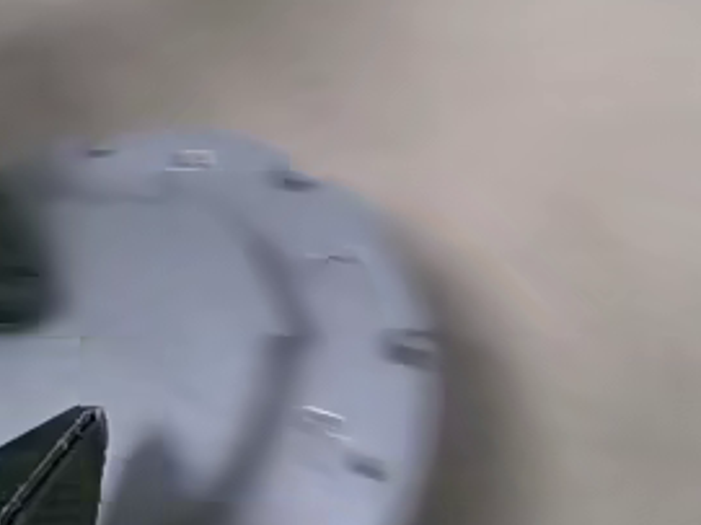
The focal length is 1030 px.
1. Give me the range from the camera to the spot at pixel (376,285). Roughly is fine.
5 inches.
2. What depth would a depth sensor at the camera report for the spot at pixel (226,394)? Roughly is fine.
5 inches.
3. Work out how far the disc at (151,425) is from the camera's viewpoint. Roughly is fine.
5 inches.
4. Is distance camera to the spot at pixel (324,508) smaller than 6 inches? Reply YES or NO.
YES.
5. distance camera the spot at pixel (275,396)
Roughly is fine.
5 inches.
